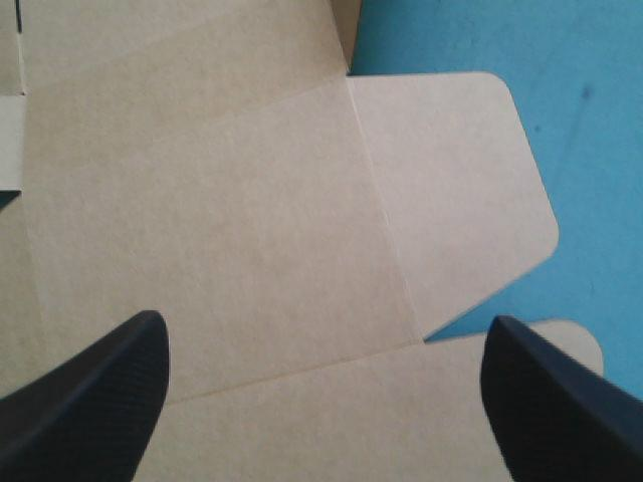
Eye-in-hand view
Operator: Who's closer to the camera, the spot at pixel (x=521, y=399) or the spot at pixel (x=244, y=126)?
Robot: spot at pixel (x=521, y=399)
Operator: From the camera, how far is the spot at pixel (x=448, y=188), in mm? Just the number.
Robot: 328
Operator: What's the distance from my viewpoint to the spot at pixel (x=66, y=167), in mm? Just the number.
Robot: 402
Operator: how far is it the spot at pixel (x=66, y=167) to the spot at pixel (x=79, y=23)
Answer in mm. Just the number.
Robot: 130
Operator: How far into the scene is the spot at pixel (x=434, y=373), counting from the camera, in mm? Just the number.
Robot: 306
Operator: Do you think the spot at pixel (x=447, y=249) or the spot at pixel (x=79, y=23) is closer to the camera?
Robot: spot at pixel (x=447, y=249)
